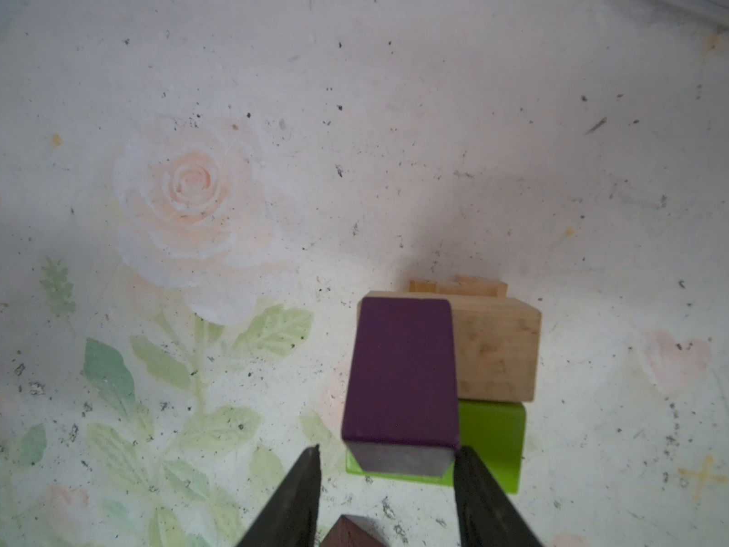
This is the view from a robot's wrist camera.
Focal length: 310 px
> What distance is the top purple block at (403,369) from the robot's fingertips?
31mm.
